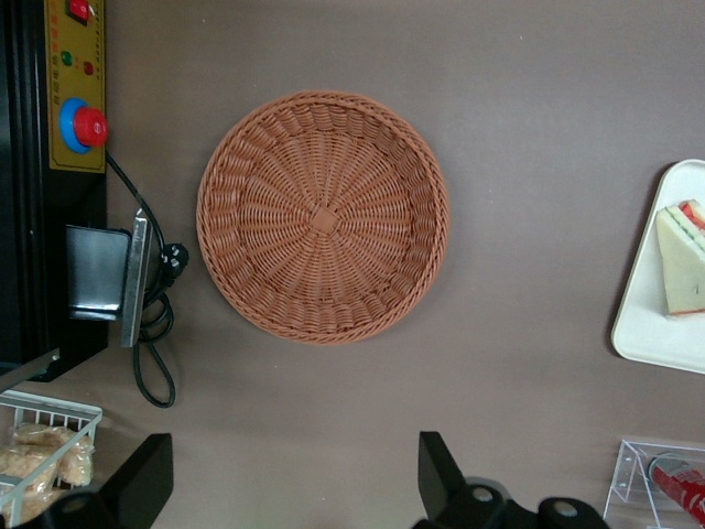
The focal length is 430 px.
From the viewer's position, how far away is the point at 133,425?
59.5cm

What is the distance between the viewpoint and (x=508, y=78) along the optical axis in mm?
515

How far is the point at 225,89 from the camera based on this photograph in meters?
0.519

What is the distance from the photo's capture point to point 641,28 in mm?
505

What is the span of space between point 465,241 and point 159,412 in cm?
47.8

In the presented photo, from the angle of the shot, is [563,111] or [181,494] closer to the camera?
[563,111]

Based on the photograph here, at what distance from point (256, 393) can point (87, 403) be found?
237mm

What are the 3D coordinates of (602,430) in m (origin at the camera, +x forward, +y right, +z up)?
(0.591, 0.343, -0.223)

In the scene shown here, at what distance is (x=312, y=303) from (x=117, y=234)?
239 mm

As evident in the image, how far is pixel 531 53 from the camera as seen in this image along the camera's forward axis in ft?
1.674

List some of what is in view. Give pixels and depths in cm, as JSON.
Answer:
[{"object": "tray", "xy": [643, 331], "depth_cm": 56.5}, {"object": "sandwich", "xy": [683, 265], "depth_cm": 52.7}, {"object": "basket", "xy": [324, 218], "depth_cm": 52.7}]

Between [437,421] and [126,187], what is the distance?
515 millimetres

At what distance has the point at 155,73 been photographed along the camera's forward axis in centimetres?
51.7

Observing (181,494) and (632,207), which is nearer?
(632,207)

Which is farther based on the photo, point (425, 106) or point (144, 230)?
point (425, 106)

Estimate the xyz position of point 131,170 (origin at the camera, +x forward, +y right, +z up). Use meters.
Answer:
(0.536, -0.282, 0.126)

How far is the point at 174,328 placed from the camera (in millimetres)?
571

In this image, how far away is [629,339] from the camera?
22.33 inches
